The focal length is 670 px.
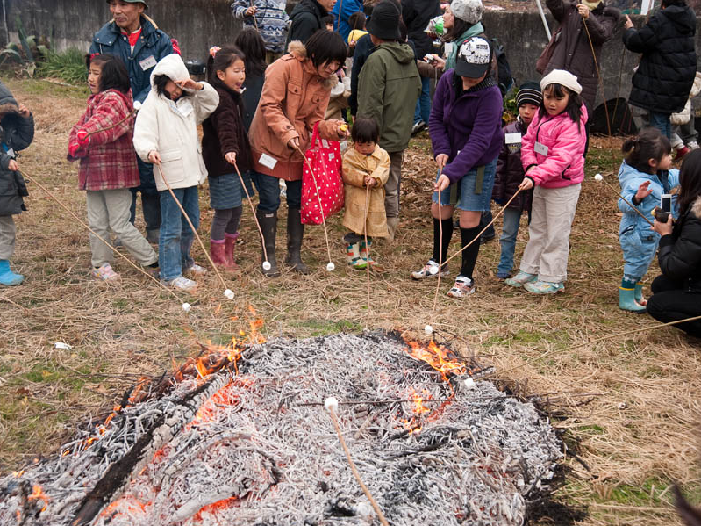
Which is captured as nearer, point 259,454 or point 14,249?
point 259,454

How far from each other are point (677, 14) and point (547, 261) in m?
3.77

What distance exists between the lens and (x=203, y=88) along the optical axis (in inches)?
212

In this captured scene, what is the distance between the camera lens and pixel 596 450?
3576 mm

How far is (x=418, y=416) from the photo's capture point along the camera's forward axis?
3.63 m

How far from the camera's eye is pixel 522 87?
6181 millimetres

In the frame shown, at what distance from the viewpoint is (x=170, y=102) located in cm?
528

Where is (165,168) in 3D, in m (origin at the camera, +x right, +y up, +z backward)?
(-1.48, 0.76, -5.34)

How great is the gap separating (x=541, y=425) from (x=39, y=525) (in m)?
2.51

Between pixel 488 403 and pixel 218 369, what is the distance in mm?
1560

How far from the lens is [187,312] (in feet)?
16.4

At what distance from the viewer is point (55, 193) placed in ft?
25.7

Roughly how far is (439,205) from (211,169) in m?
1.95

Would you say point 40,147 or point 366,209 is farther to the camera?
point 40,147

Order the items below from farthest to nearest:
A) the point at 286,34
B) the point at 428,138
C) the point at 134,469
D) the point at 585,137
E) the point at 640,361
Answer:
1. the point at 428,138
2. the point at 286,34
3. the point at 585,137
4. the point at 640,361
5. the point at 134,469

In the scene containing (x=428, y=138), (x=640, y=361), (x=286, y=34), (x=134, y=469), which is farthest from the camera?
(x=428, y=138)

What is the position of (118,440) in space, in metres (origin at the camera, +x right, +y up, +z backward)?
(-1.12, -0.86, -3.24)

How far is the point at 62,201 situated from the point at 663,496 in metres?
6.66

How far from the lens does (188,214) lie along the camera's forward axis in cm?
578

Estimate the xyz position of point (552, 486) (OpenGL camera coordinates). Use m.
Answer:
(0.98, -1.09, -3.27)

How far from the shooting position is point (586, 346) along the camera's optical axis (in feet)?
15.7

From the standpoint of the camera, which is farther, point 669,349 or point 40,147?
point 40,147

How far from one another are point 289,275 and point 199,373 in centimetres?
217
